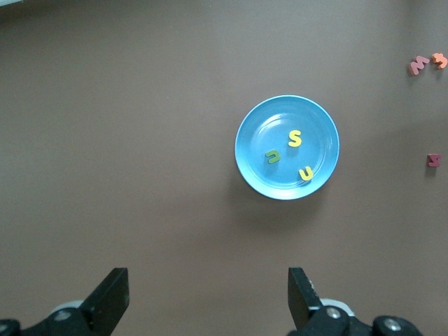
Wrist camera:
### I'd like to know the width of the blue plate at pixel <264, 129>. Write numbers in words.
One hundred ninety-five millimetres

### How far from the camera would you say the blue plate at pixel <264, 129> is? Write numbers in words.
Five hundred twenty-three millimetres

